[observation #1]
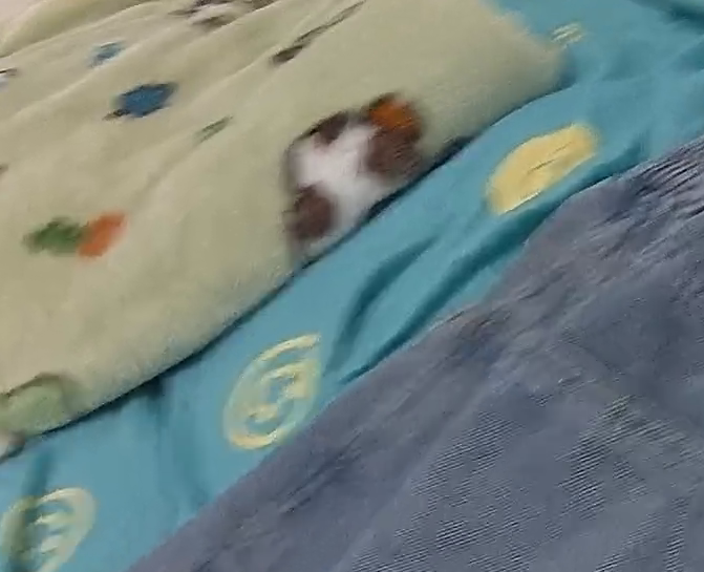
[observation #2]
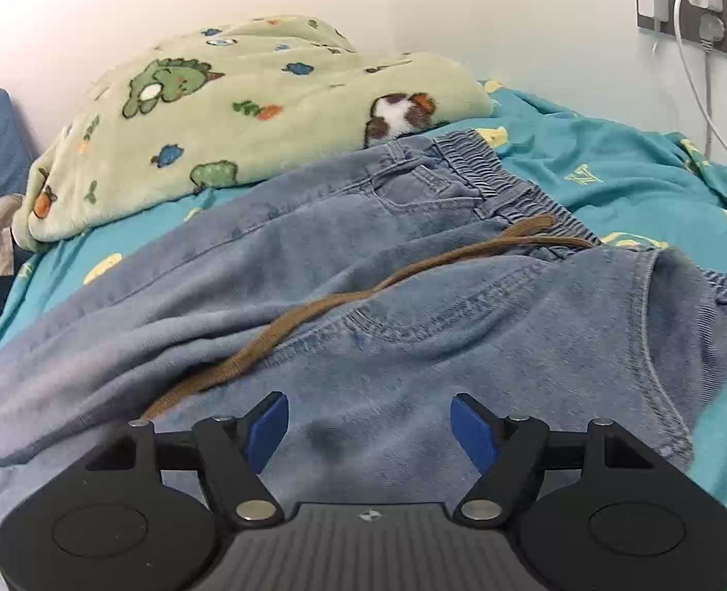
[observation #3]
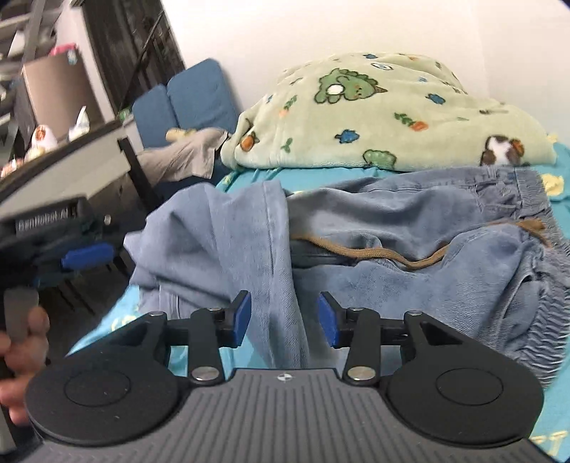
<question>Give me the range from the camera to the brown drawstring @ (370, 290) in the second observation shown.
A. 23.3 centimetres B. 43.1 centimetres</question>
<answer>A</answer>
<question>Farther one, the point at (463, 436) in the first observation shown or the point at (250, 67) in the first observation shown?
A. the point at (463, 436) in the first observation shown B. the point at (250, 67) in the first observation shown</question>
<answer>B</answer>
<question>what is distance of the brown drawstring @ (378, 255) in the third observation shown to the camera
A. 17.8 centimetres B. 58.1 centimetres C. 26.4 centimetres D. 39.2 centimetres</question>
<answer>C</answer>
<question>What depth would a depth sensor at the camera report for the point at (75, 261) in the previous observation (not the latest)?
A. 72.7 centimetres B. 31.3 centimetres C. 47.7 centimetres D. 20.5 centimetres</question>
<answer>C</answer>
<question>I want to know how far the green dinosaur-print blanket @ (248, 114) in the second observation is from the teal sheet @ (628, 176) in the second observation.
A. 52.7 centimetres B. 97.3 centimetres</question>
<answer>A</answer>
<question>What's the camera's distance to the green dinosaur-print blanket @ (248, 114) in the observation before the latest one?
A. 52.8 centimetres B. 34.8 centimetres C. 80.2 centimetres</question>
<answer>A</answer>
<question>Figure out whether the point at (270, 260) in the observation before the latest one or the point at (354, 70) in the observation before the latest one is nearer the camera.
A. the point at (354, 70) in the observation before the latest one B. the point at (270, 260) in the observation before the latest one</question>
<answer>B</answer>
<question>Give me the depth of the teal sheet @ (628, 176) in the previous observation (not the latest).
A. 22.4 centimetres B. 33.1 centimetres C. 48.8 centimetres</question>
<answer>B</answer>
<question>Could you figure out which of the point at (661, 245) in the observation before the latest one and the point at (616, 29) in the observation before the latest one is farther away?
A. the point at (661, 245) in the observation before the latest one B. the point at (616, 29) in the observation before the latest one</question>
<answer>B</answer>
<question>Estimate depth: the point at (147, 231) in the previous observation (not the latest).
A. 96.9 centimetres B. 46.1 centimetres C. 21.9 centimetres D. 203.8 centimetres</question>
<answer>B</answer>
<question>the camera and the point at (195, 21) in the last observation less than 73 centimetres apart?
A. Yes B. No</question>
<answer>B</answer>
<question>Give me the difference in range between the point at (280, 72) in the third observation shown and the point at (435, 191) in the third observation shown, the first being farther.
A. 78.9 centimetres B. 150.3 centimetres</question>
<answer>A</answer>
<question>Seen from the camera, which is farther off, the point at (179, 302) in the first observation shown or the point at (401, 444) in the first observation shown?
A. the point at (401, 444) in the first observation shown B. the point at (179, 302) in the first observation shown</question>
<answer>B</answer>
